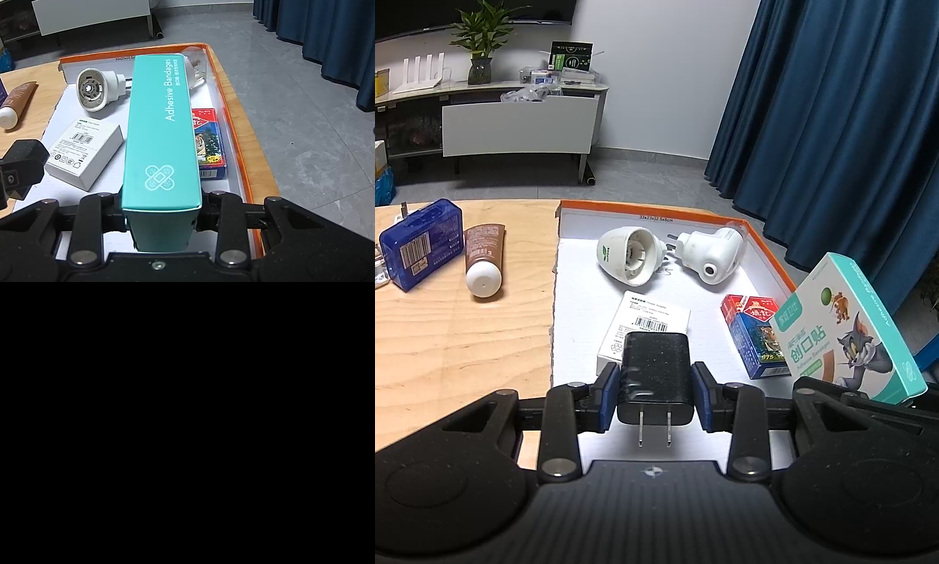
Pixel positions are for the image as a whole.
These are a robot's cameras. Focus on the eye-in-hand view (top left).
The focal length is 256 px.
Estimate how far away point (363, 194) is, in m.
0.589
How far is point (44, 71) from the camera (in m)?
0.467
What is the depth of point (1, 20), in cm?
127.3
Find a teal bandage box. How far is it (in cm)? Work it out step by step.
Location: (162, 141)
Opposite edges: (125, 154), (195, 152)
Size in the image = sqrt((195 - 125)^2 + (154 - 152)^2) = 70 px
Actual size: about 2.7 cm
Depth = focal length * actual size / size in the image = 256 * 2.7 / 70 = 9.9 cm
